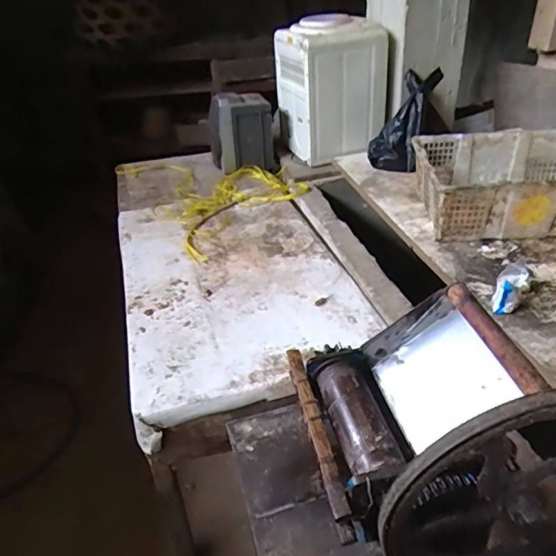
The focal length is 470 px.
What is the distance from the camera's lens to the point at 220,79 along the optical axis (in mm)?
2552

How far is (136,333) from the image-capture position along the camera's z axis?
3.466 feet

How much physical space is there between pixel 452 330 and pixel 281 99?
147.4 cm

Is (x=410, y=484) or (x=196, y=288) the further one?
(x=196, y=288)

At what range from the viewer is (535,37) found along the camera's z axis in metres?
1.693

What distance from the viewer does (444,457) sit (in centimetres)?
37.8

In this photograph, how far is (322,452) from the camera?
1.617 feet

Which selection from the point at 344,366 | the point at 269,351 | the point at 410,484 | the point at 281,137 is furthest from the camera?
the point at 281,137

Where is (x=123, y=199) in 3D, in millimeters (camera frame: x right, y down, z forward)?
(-537, -271, 1647)

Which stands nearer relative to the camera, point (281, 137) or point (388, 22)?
point (388, 22)

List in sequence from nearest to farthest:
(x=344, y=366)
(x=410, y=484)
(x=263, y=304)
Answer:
(x=410, y=484) < (x=344, y=366) < (x=263, y=304)

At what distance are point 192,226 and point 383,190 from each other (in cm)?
60.5

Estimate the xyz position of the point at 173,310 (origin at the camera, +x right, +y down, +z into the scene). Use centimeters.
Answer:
(-24.5, 7.6, 111.2)

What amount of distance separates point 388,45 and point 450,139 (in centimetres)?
43.0

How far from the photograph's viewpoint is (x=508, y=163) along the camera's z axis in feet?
4.564

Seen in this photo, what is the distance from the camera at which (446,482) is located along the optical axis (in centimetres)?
44.4

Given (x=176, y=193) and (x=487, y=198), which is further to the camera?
(x=176, y=193)

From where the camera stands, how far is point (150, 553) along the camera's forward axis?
1242mm

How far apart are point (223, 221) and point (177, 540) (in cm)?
89.1

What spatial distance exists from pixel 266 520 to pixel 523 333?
1.985 feet

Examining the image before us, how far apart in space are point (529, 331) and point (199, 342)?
66.8 centimetres

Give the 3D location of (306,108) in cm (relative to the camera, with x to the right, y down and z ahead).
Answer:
(9.6, -57.1, 159.7)

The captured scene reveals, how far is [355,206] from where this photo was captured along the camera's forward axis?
1.685 meters
